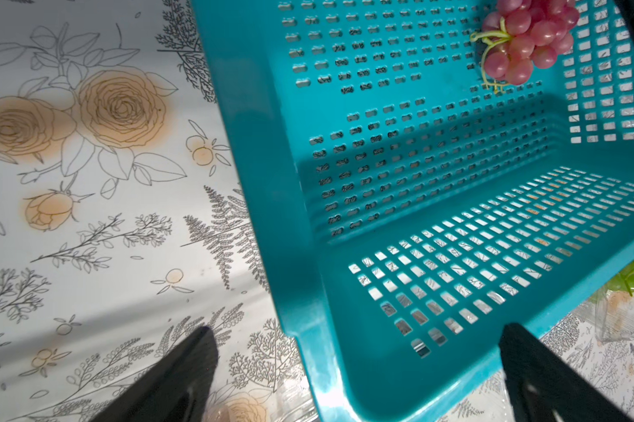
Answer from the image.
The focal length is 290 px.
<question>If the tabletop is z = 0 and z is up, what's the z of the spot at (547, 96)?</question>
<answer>About 0 mm</answer>
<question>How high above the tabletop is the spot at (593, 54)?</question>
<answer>About 37 mm</answer>
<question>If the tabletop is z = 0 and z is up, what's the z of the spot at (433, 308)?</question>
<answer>About 75 mm</answer>
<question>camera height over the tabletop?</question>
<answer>About 195 mm</answer>
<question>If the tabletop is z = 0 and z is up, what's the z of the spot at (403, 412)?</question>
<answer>About 101 mm</answer>
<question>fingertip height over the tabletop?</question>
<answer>About 112 mm</answer>
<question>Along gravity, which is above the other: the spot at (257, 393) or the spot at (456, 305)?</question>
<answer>The spot at (456, 305)</answer>
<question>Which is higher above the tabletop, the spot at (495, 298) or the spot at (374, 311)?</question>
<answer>The spot at (495, 298)</answer>
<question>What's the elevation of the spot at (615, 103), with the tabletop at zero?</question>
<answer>About 50 mm</answer>
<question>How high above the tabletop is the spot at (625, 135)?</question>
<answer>About 57 mm</answer>
